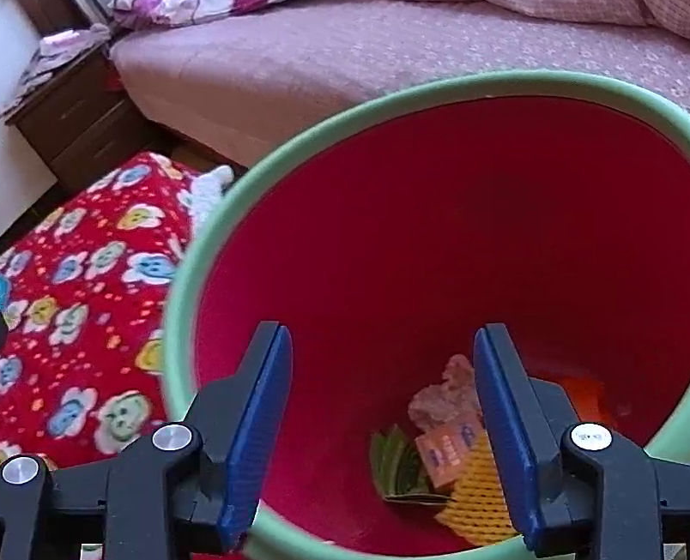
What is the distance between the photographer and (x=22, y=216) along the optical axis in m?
1.92

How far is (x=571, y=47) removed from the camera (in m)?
0.45

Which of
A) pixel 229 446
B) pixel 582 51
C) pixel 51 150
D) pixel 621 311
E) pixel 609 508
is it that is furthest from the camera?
pixel 51 150

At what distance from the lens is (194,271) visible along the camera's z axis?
0.25 m

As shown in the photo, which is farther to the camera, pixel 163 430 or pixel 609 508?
pixel 163 430

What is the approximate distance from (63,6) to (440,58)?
1.84 metres

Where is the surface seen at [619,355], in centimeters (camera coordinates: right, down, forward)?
(18.0, 5.6, 31.9)

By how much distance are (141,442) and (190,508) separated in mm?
15

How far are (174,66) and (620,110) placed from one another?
3.835 feet

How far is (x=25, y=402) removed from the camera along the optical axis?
0.950 feet

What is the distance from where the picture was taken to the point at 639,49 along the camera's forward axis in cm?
39.6

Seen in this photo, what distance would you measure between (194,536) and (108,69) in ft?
6.28

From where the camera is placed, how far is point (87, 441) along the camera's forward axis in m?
0.24

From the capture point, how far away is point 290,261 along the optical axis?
293 millimetres

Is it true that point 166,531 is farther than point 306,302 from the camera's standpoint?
No

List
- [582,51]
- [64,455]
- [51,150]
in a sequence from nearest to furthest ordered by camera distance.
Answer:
[64,455] < [582,51] < [51,150]

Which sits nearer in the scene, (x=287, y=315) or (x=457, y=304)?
(x=287, y=315)

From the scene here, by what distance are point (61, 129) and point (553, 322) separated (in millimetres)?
1782

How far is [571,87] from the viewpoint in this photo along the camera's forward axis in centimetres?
22.2

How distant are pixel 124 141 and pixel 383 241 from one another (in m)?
1.72

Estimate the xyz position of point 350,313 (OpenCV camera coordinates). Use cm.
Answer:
(0.3, 2.1, 33.3)

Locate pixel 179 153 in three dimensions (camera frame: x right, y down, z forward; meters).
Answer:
(-0.604, -0.442, 1.821)

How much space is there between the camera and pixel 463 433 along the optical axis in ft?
1.19
